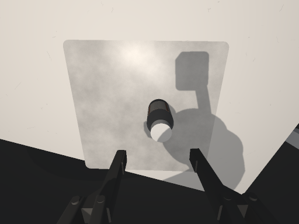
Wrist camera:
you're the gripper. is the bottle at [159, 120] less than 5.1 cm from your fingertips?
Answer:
No.
